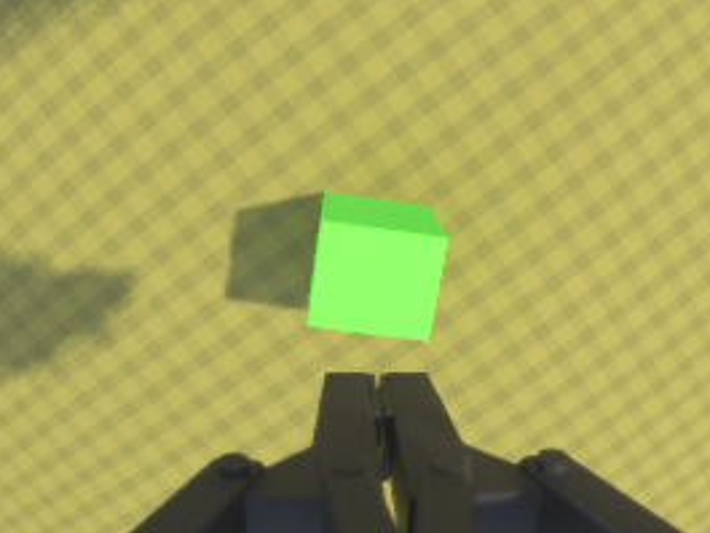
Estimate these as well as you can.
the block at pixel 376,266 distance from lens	8.1 in
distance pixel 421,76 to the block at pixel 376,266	2.9 in
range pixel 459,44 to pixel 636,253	4.2 in
